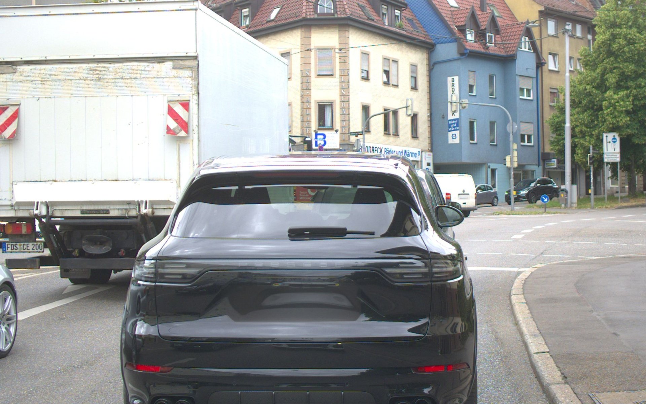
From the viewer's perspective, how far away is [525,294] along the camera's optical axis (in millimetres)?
13832

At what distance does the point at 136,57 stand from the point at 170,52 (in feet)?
1.36

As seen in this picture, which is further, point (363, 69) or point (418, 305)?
point (363, 69)

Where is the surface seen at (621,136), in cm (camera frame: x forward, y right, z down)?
(6333, 1654, -334)

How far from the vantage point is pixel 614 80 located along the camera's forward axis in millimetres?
65178

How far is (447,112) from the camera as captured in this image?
258ft

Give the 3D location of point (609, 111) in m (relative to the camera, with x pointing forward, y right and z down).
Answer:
(64.84, 16.24, -4.83)

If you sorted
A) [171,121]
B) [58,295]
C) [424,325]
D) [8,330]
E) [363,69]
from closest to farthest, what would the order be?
[424,325], [8,330], [171,121], [58,295], [363,69]

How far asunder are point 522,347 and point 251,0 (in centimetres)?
6538

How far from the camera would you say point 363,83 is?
6983 cm

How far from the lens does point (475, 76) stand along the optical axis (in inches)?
3078

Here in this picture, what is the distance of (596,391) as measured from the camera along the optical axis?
7797mm

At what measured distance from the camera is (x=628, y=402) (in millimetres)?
7328

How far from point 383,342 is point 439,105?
73638 millimetres

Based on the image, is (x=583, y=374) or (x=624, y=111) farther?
(x=624, y=111)

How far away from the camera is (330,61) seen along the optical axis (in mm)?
69137

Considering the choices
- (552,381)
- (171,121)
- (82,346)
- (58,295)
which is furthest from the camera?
(58,295)

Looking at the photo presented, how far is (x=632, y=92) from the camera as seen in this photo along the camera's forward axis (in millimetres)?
62866

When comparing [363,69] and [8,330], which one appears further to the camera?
[363,69]

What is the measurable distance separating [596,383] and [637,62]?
192ft

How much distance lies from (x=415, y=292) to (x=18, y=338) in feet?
16.2

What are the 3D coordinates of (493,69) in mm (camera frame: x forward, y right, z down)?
(79664, 11936, -8820)

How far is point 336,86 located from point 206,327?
63.7m
